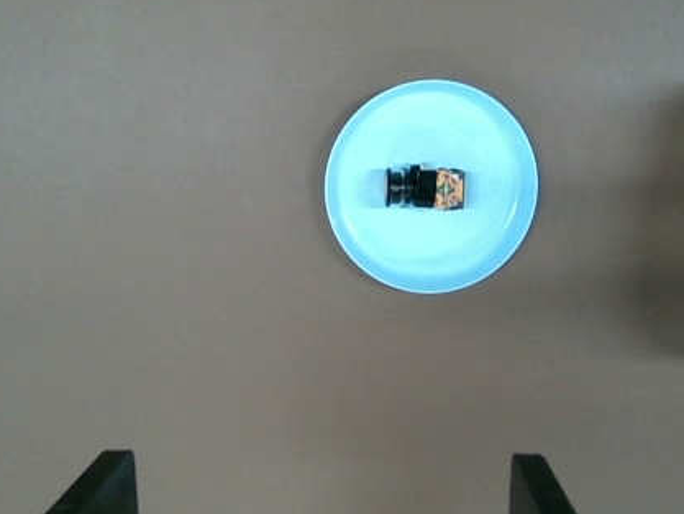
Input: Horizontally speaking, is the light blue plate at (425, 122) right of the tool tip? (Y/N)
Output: Y
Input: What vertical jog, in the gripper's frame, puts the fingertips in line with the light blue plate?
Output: 13.7 centimetres up
